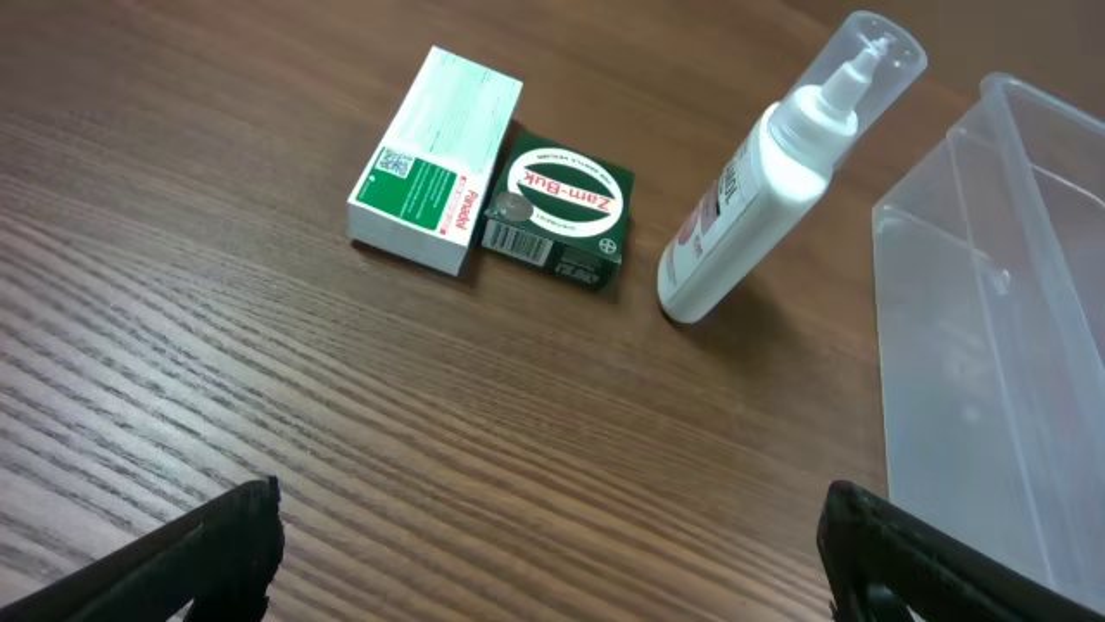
Prompt: To get the white spray bottle at pixel [777, 175] out of the picture by the shortest sideways route, do I slide it right or left?
(1) left
(2) right
Response: 2

Prompt: Would shoving the white spray bottle at pixel [777, 175] rightward bring it closer to the middle of the picture?
(1) yes
(2) no
Response: 2

